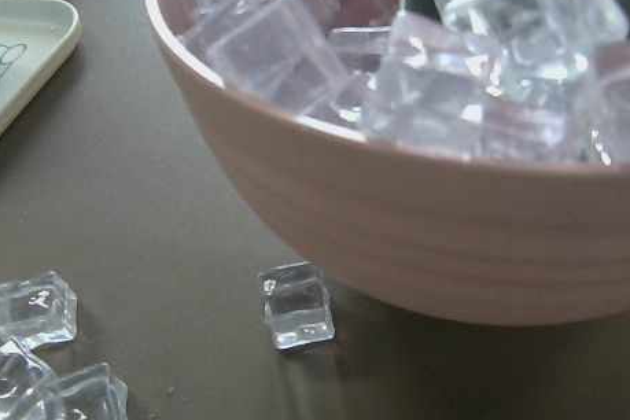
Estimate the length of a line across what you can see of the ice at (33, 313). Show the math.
Real span ≈ 2.4 cm
Edge pixels: (27, 280), (40, 343)
Apparent span = √((40 − 27)² + (343 − 280)²) = 64 px
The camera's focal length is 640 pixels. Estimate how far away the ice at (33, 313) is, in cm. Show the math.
Depth = focal length × real span / apparent span = 640 × 2.4 / 64 = 24.0 cm
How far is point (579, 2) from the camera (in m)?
0.143
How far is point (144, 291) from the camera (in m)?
0.244
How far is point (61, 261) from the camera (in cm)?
25.9
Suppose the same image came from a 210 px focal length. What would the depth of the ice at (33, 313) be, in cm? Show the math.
Depth = focal length × real span / apparent span = 210 × 2.4 / 64 = 7.9 cm
